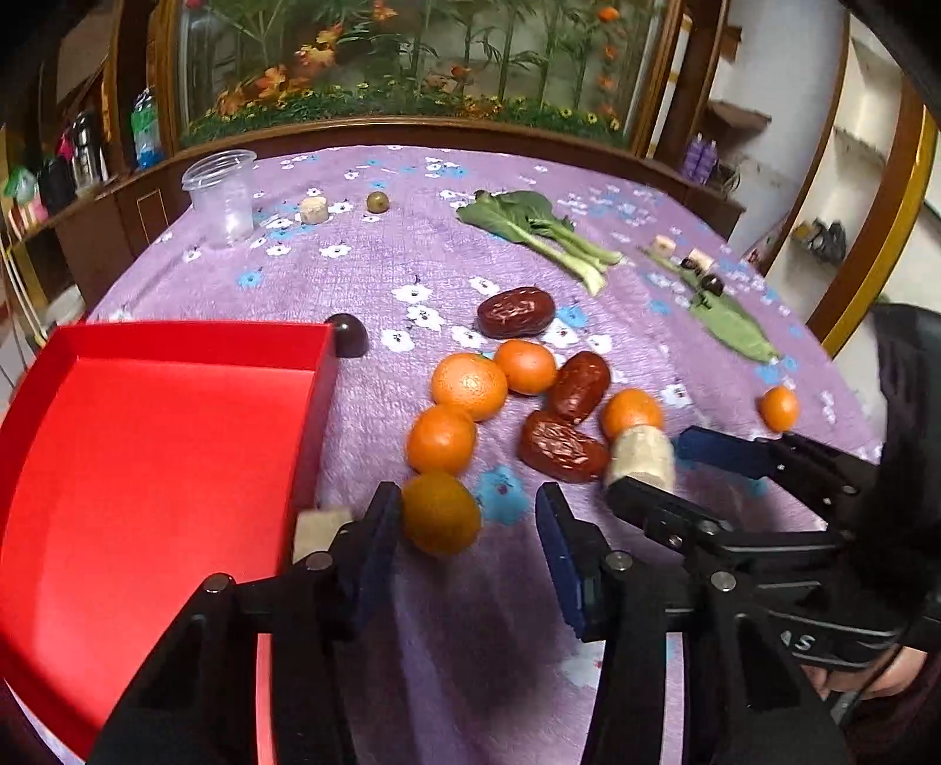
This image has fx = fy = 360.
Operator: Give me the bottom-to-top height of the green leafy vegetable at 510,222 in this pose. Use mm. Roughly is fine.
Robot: Its top is 21 mm up.
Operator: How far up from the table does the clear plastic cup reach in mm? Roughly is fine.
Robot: It stands 79 mm high.
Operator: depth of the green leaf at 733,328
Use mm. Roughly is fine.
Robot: Roughly 279 mm.
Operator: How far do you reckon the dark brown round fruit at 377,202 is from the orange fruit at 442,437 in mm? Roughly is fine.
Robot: That's roughly 290 mm.
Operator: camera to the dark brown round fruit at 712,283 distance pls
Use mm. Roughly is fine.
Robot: Roughly 314 mm.
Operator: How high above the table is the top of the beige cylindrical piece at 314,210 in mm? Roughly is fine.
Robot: It reaches 19 mm.
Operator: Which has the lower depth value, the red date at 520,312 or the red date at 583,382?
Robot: The red date at 583,382 is nearer the lens.
